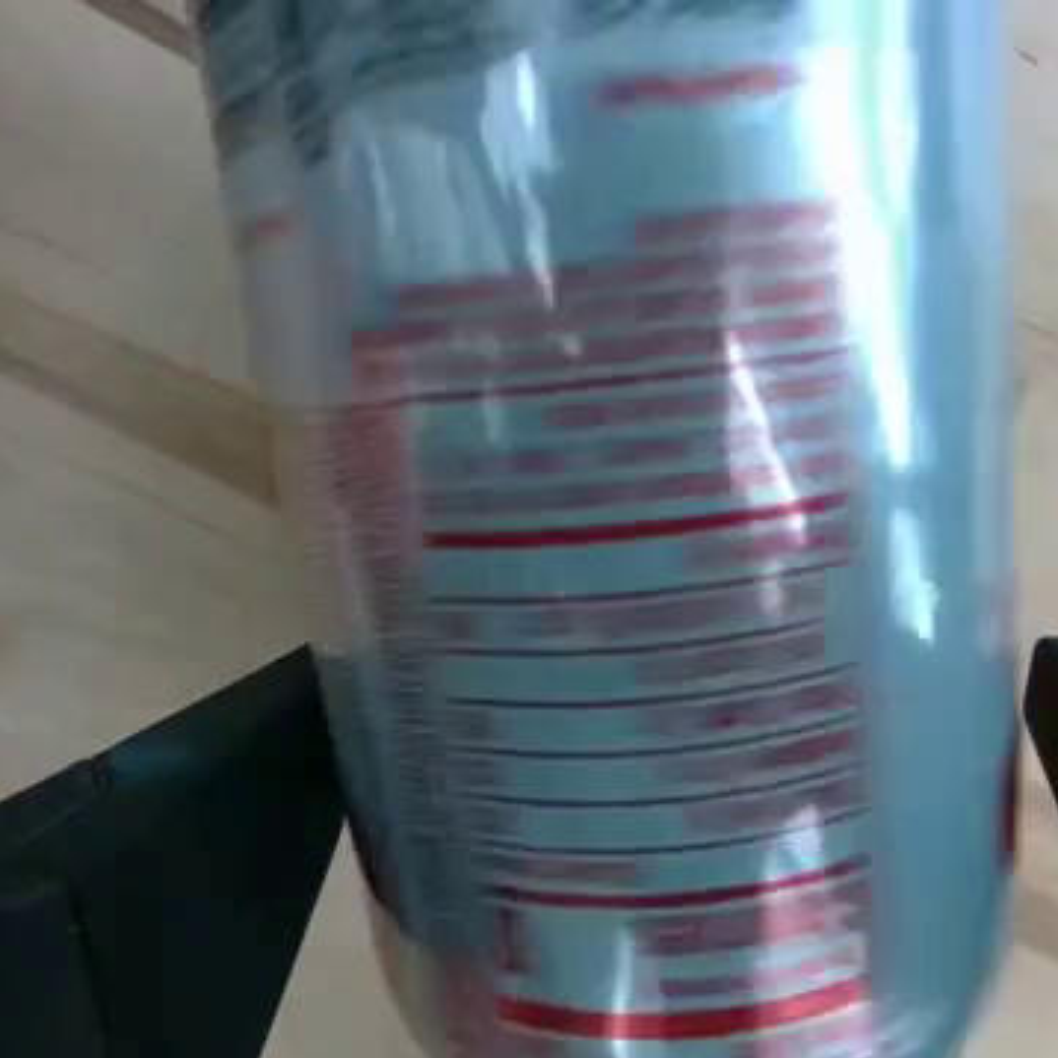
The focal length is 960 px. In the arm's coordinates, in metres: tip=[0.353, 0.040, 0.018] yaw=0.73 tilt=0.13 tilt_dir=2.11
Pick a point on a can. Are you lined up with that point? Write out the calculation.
Can: at (619, 217)
Where the gripper would land: (723, 688)
Gap right in the image ≈ -0.013 m
Gap up in the image ≈ 0.049 m
Image right, in the arm's axes = (cos(yaw), sin(yaw)) = (cos(0.73), sin(0.73)) = (0.745, 0.667)
Image up, in the arm's axes = (-sin(yaw), cos(yaw)) = (-0.667, 0.745)
Move = gap right × image right + gap up × image up = -0.013 × (0.745, 0.667) + 0.049 × (-0.667, 0.745) = (-0.042, 0.028) m
Target = tip + move = (0.353, 0.040) + (-0.042, 0.028) = (0.311, 0.068) m
Length of the move = √((-0.042)² + 0.028²) = 0.050 m
Lined up (within 0.02 m)? 0.050 ≥ 0.02, so no
